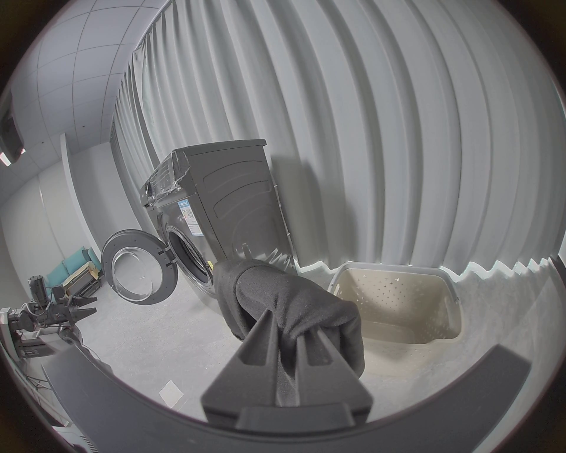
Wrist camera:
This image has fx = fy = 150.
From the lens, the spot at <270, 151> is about 75 centimetres away.
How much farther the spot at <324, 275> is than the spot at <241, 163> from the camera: 47 centimetres.
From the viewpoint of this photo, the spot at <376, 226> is 71 centimetres away.
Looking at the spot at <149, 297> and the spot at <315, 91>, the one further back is the spot at <149, 297>.
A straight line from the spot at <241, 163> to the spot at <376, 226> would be 69 centimetres long.
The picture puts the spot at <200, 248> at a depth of 44 centimetres.
